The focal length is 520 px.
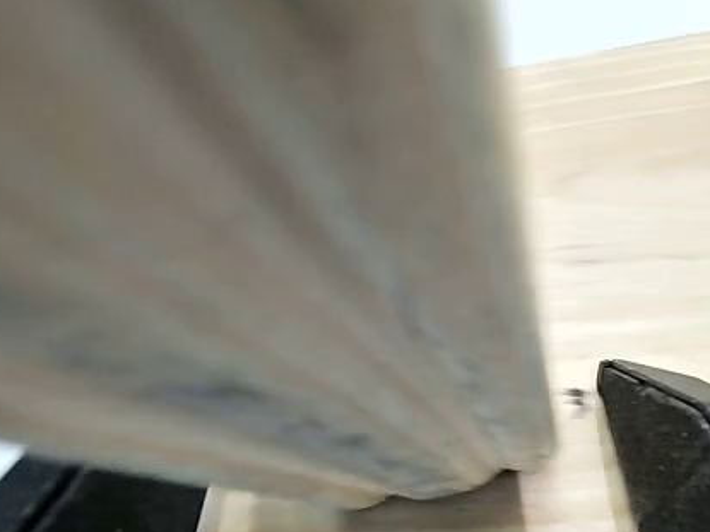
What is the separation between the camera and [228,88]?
30 millimetres

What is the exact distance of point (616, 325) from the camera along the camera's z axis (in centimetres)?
11.1

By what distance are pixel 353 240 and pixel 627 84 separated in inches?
7.29

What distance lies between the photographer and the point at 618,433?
0.088 m

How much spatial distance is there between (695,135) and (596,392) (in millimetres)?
99

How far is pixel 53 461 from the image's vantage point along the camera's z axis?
69 millimetres

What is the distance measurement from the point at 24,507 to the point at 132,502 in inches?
0.57

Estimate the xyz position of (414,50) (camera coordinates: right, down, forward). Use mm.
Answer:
(3, -11, 29)

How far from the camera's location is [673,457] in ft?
0.221

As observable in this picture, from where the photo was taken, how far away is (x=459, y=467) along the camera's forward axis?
0.079 m

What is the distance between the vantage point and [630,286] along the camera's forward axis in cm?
11.8

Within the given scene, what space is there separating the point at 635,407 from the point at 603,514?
0.074 feet

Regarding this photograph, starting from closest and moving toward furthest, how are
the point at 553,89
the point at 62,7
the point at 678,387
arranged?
the point at 62,7, the point at 678,387, the point at 553,89

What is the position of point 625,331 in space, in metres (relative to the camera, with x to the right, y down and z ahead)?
(0.060, 0.014, 0.110)

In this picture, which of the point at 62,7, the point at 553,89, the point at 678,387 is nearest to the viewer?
the point at 62,7

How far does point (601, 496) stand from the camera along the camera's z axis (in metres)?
0.088

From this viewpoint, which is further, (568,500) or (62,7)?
(568,500)

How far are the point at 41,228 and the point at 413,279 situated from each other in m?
0.023

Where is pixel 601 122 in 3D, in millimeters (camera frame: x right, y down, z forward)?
(80, -46, 171)

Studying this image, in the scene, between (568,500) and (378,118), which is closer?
(378,118)

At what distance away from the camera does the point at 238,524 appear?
0.336 ft
